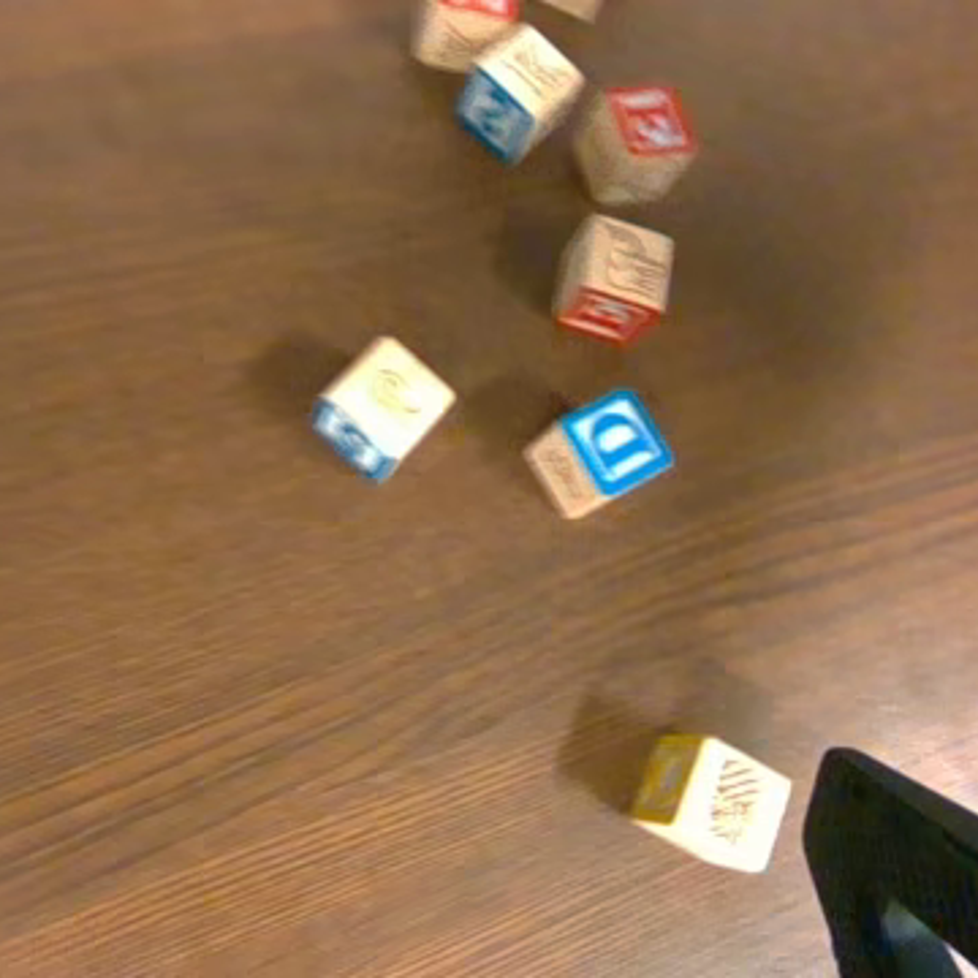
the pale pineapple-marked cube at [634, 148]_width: 4 cm
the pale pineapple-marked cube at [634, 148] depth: 33 cm
